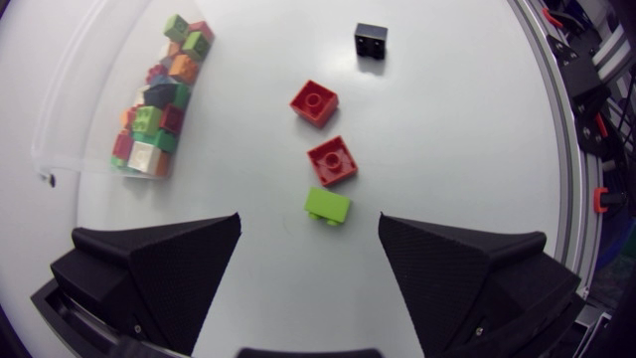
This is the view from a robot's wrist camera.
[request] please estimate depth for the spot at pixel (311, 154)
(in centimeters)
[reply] About 19.0 cm from the camera.
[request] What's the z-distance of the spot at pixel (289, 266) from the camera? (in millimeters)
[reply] Roughly 192 mm from the viewpoint.
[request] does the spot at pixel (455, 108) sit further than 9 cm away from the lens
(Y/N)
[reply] Y.
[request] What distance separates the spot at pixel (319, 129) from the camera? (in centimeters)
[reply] Roughly 21.2 cm.
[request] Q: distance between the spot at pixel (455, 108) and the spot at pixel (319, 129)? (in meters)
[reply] That's roughly 0.139 m.
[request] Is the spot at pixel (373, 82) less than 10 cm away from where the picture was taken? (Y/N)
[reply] N.
